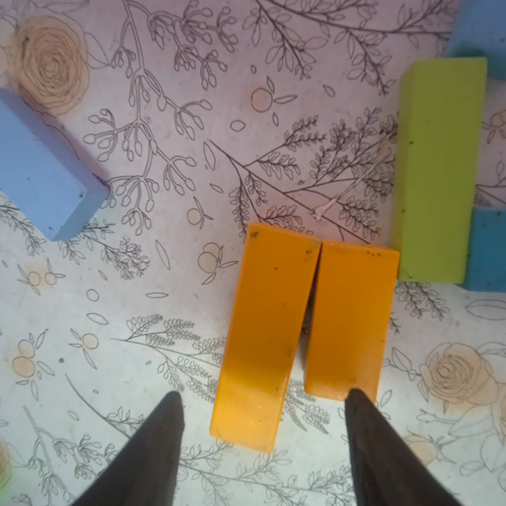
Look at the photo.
| jaw tips to the loose blue block forward along the approach axis (millimetres) | 58 |
| the loose blue block left/right of gripper | left |
| gripper-frame vertical shift to the loose blue block (millimetres) | 65 up |
